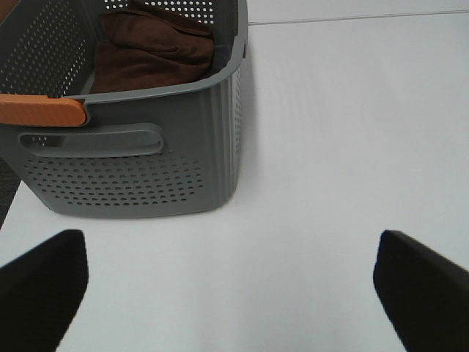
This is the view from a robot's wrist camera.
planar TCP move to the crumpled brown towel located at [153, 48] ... 10 centimeters left; 4 centimeters up
